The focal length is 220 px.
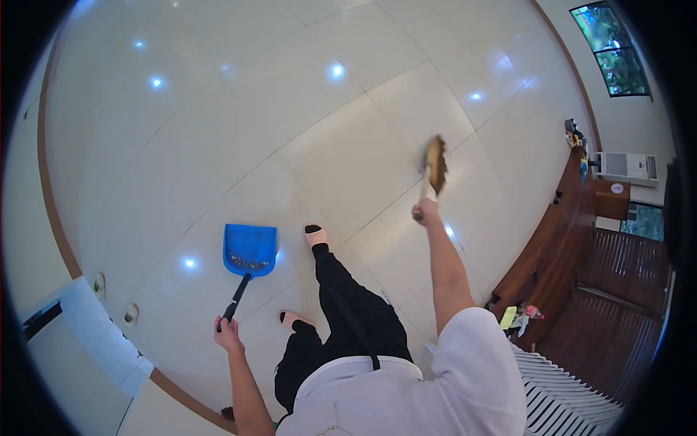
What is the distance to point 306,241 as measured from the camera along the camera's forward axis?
1.142 m

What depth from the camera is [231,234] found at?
101.5 centimetres

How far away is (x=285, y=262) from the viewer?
114.7 cm

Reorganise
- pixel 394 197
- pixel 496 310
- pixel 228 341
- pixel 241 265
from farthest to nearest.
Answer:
pixel 496 310 > pixel 394 197 > pixel 241 265 > pixel 228 341

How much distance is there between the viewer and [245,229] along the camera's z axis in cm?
102.4

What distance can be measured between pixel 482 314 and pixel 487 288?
1693 mm

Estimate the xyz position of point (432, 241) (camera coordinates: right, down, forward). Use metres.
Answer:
(0.212, 0.062, 0.492)

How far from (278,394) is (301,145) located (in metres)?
1.090

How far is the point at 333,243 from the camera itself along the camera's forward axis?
46.84 inches

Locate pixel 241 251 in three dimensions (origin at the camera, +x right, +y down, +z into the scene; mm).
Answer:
(-501, 186, 1018)

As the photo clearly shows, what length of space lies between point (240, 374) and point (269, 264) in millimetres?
690

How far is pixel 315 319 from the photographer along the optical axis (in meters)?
1.151

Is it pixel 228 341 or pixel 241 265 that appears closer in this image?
pixel 228 341

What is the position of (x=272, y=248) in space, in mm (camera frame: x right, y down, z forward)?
(-338, 167, 1036)

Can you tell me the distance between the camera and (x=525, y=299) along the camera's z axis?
1.371 m

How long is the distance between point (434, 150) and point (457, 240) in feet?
2.095

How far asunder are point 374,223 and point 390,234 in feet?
0.374

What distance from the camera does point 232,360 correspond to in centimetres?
39.8

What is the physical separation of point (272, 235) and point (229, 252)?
250 millimetres

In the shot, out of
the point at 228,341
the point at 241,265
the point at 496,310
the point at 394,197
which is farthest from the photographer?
the point at 496,310

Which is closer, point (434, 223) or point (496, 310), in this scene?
point (434, 223)

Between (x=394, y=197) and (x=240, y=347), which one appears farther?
(x=394, y=197)

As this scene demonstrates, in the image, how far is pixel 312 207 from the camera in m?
1.151
